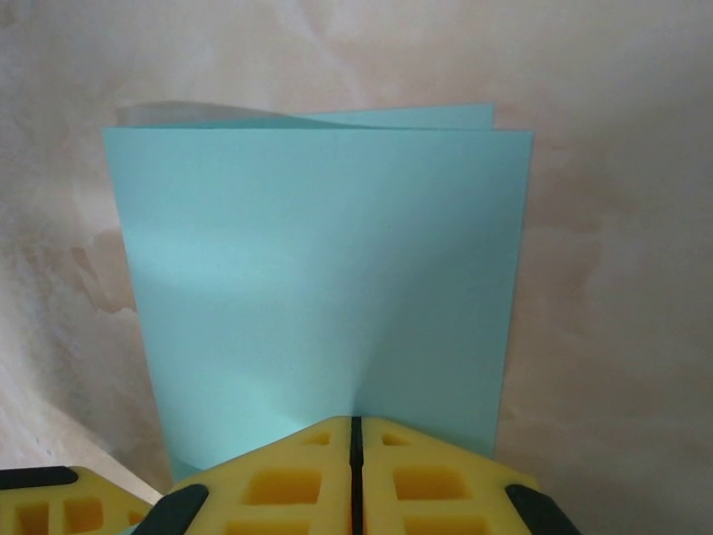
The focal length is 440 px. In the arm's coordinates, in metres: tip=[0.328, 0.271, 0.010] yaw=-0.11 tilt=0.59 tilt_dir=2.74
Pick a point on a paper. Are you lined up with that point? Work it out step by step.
Paper: pixel (323, 272)
Going straight down, the gripper lands at: (361, 435)
Error right in the picture ≈ -0.008 m
Error up in the picture ≈ 0.035 m
Picture right, in the arm's axes = (cos(yaw), sin(yaw)) = (cos(-0.11), sin(-0.11)) = (0.994, -0.110)
Picture up, in the arm's axes = (-sin(yaw), cos(yaw)) = (0.110, 0.994)
Move = error right * picture right + error up * picture up = -0.008 * (0.994, -0.110) + 0.035 * (0.110, 0.994) = (-0.004, 0.036) m
Goal = tip + move = (0.328, 0.271) + (-0.004, 0.036) = (0.324, 0.307) m
Length of the move = sqrt((-0.004)^2 + 0.036^2) = 0.036 m
Lined up (within 0.02 m)? 0.036 >= 0.02, so no
